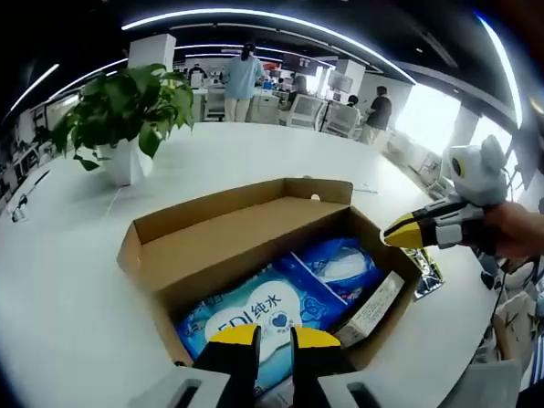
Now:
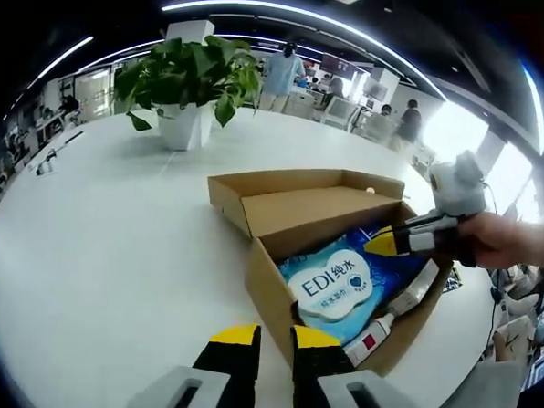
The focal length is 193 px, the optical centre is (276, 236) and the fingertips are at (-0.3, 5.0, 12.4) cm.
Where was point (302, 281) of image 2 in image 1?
[218, 324]
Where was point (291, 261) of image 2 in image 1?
[207, 303]
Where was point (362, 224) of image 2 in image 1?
[296, 246]
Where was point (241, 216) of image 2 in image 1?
[137, 270]
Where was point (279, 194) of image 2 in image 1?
[198, 226]
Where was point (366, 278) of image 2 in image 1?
[294, 315]
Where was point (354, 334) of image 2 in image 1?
[275, 382]
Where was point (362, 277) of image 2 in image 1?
[288, 315]
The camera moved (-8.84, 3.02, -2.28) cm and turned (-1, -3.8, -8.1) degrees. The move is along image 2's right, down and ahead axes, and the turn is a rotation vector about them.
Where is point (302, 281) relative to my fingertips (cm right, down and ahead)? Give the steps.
Same point in image 1: (218, 324)
Lens distortion: too large to triangulate
Depth ≈ 20.6 cm
Right of the camera ≈ 2.9 cm
Down from the camera ≈ 4.9 cm
Offset = (right, down, depth) - fingertips = (2.9, 4.9, 20.6) - (-0.3, 5.0, 12.4) = (3.2, -0.1, 8.2) cm
If I closed now, would that point be between the fingertips? no
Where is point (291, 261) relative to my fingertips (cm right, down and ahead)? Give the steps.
Same point in image 1: (207, 303)
Lens distortion: too large to triangulate
Depth ≈ 21.8 cm
Right of the camera = (x - centre x) · depth / focal length = (291 - 276) · 21.8 / 193 = 1.7 cm
Down from the camera = (y - centre y) · depth / focal length = (261 - 236) · 21.8 / 193 = 2.8 cm
Offset = (right, down, depth) - fingertips = (1.7, 2.8, 21.8) - (-0.3, 5.0, 12.4) = (2.0, -2.2, 9.4) cm
If I closed now, would that point be between the fingertips? no
